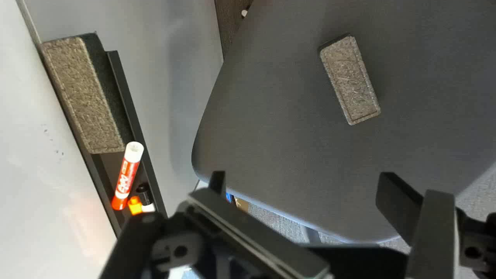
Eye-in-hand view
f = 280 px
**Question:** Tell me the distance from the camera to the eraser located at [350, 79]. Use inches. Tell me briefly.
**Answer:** It's roughly 17.0 inches from the lens.

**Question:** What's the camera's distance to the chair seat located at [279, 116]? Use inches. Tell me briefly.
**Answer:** I'd say 19.0 inches.

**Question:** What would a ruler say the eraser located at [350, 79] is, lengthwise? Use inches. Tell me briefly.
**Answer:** Probably 5.4 inches.

